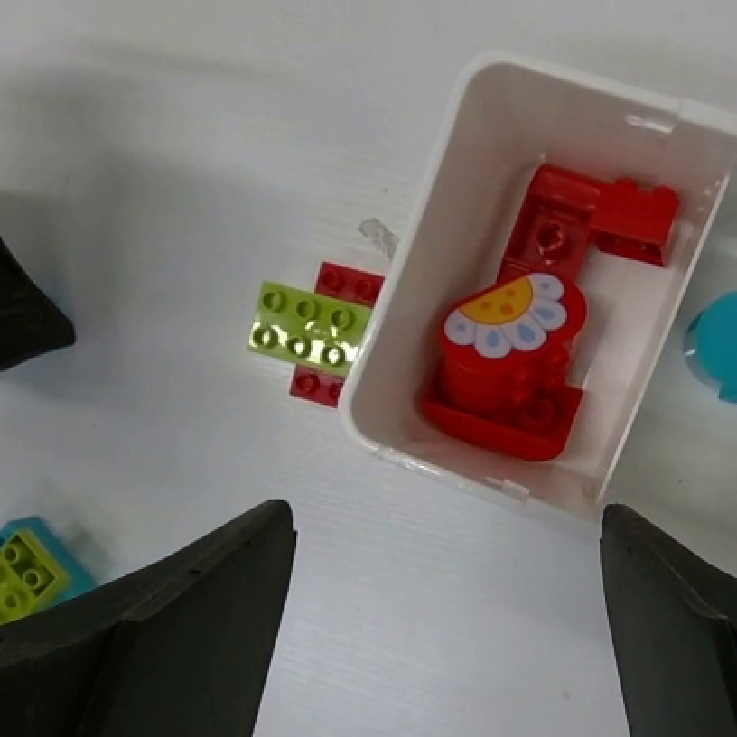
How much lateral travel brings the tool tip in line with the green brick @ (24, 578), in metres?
left 0.207 metres
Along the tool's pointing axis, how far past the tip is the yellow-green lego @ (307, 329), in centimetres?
approx. 14.6 centimetres
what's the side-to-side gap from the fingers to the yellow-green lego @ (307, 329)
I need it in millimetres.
left 65 millimetres
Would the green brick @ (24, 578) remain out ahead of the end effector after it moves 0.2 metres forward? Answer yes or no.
no
